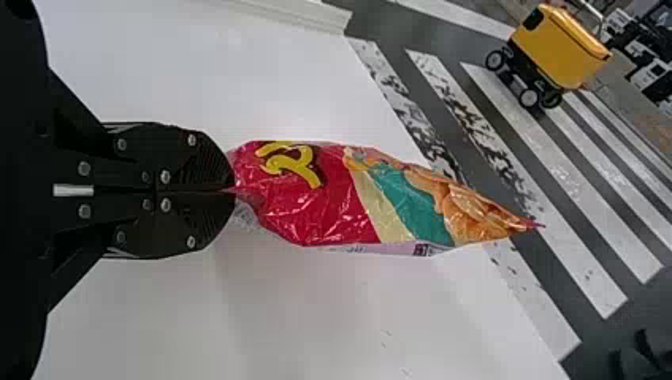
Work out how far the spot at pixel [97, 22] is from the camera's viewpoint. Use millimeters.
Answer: Roughly 400 millimeters from the viewpoint.
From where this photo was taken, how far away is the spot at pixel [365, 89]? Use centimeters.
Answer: Its depth is about 58.7 centimeters.
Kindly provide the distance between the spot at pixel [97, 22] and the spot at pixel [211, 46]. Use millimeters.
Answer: 129 millimeters
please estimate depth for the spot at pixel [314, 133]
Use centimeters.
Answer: It's about 45.9 centimeters away.
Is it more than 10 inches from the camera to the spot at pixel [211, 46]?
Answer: Yes.
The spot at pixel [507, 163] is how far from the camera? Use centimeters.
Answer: Estimated at 239.9 centimeters.
